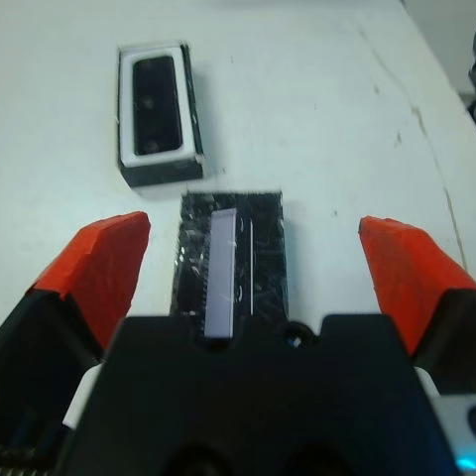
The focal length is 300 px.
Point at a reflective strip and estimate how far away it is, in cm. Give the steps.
Position in the image: (220, 270)
Edge pixels: (208, 272), (234, 274)
Size in pixels = sqrt((234 - 208)^2 + (274 - 272)^2) = 26 px
True size: about 1.2 cm
Distance = focal length * true size / size in pixels = 300 * 1.2 / 26 = 13.8 cm
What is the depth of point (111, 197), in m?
0.190
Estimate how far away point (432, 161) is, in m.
0.198
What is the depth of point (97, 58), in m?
0.242
